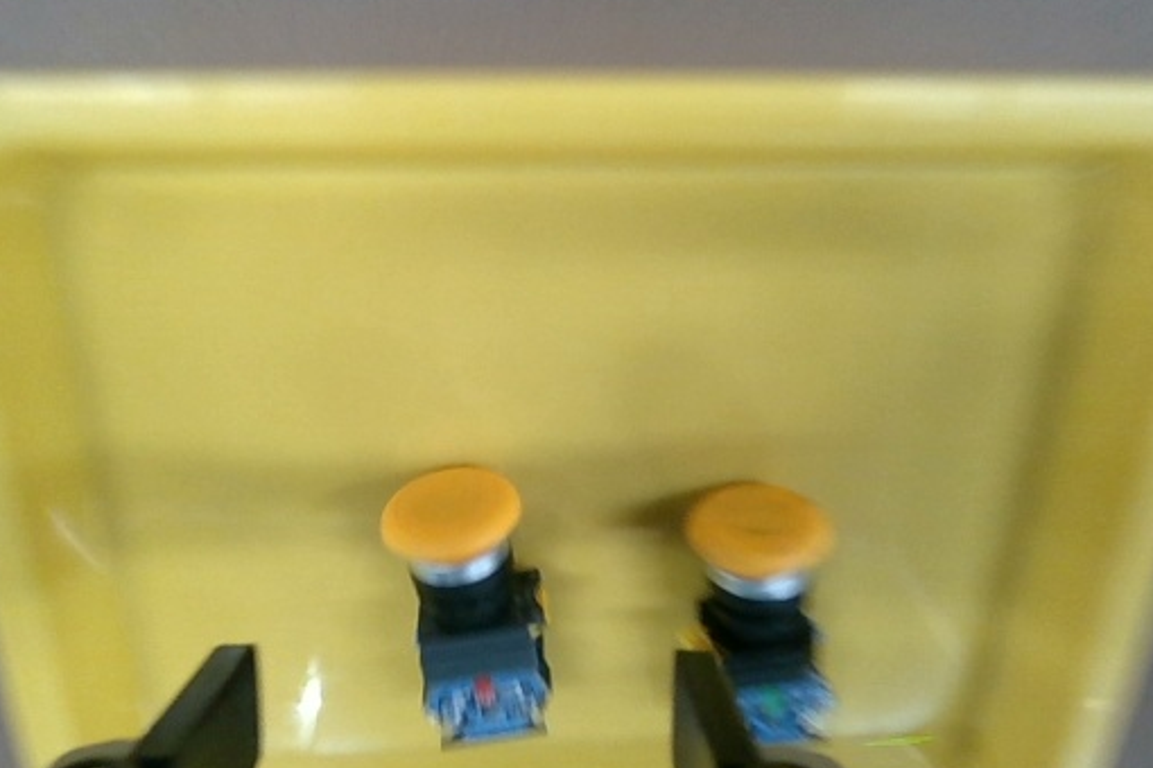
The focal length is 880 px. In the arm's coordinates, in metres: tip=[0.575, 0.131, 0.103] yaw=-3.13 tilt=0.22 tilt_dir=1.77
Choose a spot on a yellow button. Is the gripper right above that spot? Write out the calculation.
Yellow button: at (448, 516)
Where the gripper would land: (478, 484)
Gap right in the image: about -0.008 m
Gap up in the image: about -0.006 m
Image right, in the arm's axes = (cos(yaw), sin(yaw)) = (cos(-3.13), sin(-3.13)) = (-1.000, -0.012)
Image up, in the arm's axes = (-sin(yaw), cos(yaw)) = (0.012, -1.000)
Move = gap right * image right + gap up * image up = -0.008 * (-1.000, -0.012) + (-0.006) * (0.012, -1.000) = (0.008, 0.006) m
Goal = tip + move = (0.575, 0.131) + (0.008, 0.006) = (0.583, 0.137) m
Distance to move = sqrt(0.008^2 + 0.006^2) = 0.010 m
Lined up (within 0.02 m)? 0.010 < 0.02, so yes
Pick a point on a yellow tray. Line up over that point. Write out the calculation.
Yellow tray: at (206, 308)
Where the gripper would land: (478, 484)
Gap right in the image: about -0.071 m
Gap up in the image: about 0.050 m
Image right, in the arm's axes = (cos(yaw), sin(yaw)) = (cos(-3.13), sin(-3.13)) = (-1.000, -0.012)
Image up, in the arm's axes = (-sin(yaw), cos(yaw)) = (0.012, -1.000)
Move = gap right * image right + gap up * image up = -0.071 * (-1.000, -0.012) + 0.050 * (0.012, -1.000) = (0.072, -0.049) m
Goal = tip + move = (0.575, 0.131) + (0.072, -0.049) = (0.647, 0.082) m
Distance to move = sqrt(0.072^2 + (-0.049)^2) = 0.087 m
Lined up to begin with (within 0.02 m)? 0.087 >= 0.02, so no
